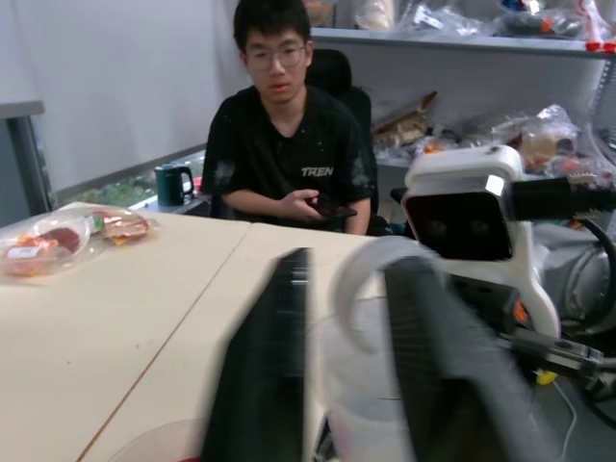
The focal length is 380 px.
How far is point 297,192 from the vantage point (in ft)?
3.198

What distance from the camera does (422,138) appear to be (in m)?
1.595

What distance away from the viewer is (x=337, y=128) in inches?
38.51

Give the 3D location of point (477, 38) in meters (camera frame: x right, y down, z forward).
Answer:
(0.588, -0.673, 1.306)

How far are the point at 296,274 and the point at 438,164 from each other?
10.4 cm

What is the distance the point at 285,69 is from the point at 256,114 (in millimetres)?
137

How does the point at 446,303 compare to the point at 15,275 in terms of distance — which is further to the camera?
the point at 15,275

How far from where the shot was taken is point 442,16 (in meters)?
1.357

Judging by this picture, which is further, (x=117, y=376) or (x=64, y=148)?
(x=64, y=148)

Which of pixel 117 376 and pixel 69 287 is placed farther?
pixel 69 287

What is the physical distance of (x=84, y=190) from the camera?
1.030 meters

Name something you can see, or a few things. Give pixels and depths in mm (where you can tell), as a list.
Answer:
- person (285, 134): 967 mm
- pale plunger ring (371, 288)

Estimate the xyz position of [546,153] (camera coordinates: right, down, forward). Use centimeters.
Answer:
(87.4, -29.0, 138.5)

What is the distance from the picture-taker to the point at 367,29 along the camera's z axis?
1.441 metres

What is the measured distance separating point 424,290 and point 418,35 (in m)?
1.532

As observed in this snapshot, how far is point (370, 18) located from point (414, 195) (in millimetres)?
1498

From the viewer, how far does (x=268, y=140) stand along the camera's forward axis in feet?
3.189

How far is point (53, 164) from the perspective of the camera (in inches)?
36.57
